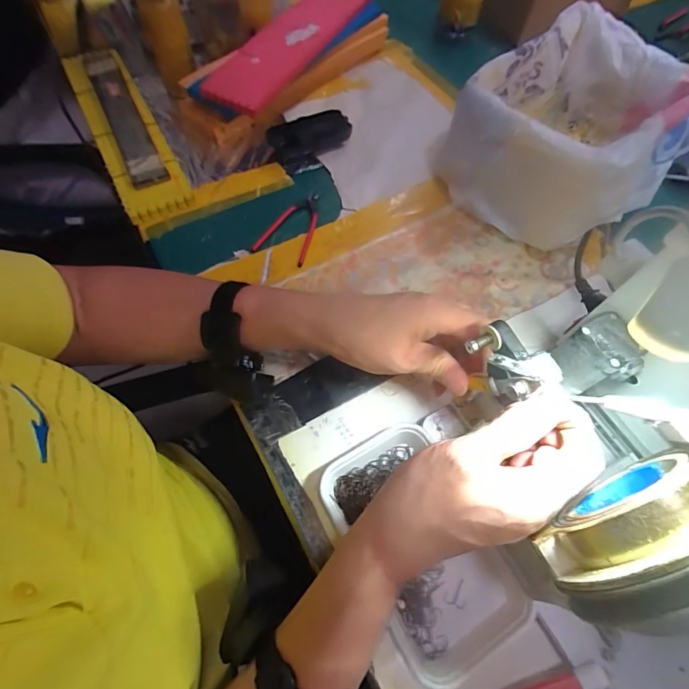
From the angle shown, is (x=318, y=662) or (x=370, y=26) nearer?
(x=318, y=662)

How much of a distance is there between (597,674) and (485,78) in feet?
1.98

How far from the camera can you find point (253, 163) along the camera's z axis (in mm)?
578

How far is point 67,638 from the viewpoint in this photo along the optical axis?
8.13 inches

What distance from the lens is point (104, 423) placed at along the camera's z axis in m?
0.31

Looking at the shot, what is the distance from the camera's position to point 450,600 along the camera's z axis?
0.32 meters

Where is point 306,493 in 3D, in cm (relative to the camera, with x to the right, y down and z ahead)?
(-3.4, 13.2, 35.6)

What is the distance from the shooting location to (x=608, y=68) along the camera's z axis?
1.856 ft

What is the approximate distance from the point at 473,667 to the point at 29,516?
1.002ft

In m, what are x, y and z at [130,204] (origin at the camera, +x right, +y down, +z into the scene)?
(-0.260, -0.170, 0.487)

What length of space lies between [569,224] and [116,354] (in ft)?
1.60

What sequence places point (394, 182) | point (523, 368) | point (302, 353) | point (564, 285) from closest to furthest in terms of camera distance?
point (523, 368), point (302, 353), point (564, 285), point (394, 182)

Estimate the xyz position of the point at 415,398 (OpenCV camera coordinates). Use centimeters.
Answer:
(7.1, 5.4, 39.7)

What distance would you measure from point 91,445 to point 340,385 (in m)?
0.21

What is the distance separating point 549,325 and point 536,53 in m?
0.37

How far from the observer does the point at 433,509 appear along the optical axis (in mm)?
220

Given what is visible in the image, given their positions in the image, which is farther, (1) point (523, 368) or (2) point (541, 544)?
(1) point (523, 368)

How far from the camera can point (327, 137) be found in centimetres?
58.7

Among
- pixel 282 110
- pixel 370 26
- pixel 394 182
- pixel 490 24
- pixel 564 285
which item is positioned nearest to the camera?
pixel 564 285

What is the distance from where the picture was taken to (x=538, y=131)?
0.42m

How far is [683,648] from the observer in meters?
0.30

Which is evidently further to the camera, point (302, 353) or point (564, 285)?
point (564, 285)

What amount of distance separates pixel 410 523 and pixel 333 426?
0.564 feet
